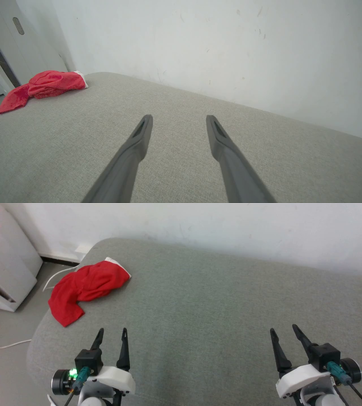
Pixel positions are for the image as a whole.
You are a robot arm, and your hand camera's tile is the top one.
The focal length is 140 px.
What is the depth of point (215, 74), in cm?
57.3
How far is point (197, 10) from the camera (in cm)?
48.7
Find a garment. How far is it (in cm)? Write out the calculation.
Location: (42, 86)
Opposite edges: (36, 74), (43, 97)
Size in the image = √((43 - 36)² + (97 - 74)²) = 24 px
True size ≈ 7.2 cm
Distance = focal length · true size / size in the image = 140 · 7.2 / 24 = 42.0 cm
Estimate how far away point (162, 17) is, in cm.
55.5
